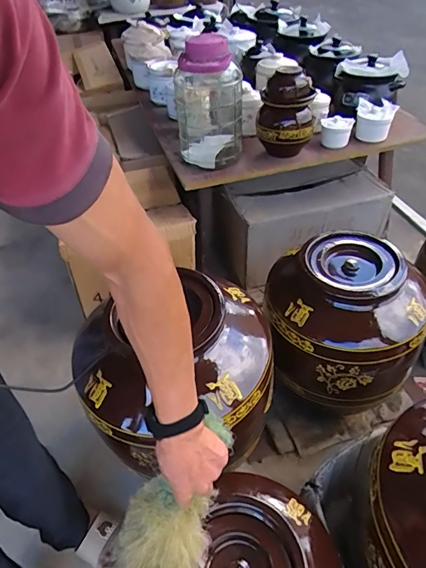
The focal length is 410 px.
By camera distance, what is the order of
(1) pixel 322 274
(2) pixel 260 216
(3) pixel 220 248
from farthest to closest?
(3) pixel 220 248 > (2) pixel 260 216 > (1) pixel 322 274

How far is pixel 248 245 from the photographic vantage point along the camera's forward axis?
1.427 meters

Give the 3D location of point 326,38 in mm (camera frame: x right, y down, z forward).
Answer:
(443, -962, 1587)

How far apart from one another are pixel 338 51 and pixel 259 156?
1.819 feet

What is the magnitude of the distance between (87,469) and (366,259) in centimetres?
91.8

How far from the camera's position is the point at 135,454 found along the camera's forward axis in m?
0.805

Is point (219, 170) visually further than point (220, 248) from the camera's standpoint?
No

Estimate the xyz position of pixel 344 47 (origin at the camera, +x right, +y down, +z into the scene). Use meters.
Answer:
(0.478, -0.859, 1.471)

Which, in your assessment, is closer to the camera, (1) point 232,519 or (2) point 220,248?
(1) point 232,519

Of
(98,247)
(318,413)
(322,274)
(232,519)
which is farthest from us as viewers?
(318,413)

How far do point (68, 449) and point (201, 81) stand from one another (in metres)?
1.112

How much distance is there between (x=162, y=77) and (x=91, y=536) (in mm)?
1504

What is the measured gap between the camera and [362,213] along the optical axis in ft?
4.779

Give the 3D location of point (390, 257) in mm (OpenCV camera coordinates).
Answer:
(428, -63, 976)

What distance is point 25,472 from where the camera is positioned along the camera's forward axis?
62.9 cm

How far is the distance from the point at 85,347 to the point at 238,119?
2.565 feet

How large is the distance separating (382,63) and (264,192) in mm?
565

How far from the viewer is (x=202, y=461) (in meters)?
0.515

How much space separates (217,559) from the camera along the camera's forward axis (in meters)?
0.632

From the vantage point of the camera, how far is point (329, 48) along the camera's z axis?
1.519 m

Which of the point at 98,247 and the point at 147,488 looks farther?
the point at 147,488

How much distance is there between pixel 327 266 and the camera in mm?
1009

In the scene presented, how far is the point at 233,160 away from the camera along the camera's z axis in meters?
1.347
